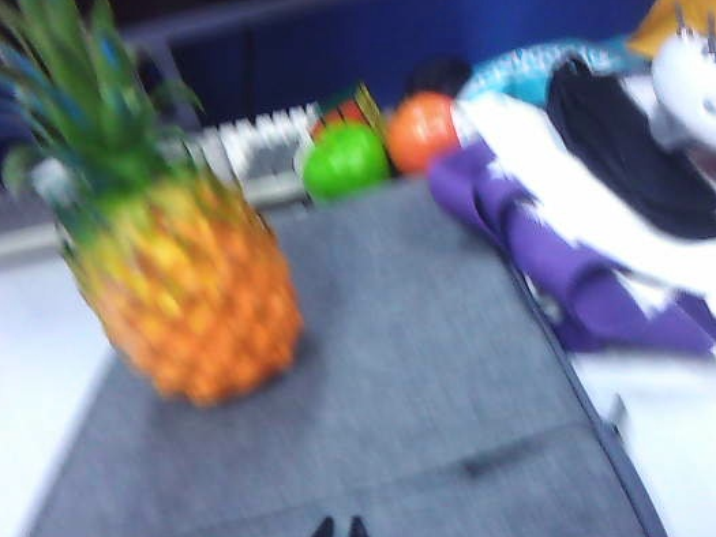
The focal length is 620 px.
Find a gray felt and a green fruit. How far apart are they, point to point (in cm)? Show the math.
Gray felt: at (426, 417), depth ~ 30.1 cm
Green fruit: at (347, 162), depth ~ 52.4 cm
Difference in the image plane ~ 17.8 cm
Depth difference = 52.4 - 30.1 = 22.3 cm
Distance = sqrt(difference in the image plane**2 + depth difference**2) = sqrt(17.8**2 + 22.3**2) = 28.5 cm
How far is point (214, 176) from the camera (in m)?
0.323
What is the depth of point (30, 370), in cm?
46.3
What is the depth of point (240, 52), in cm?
68.3
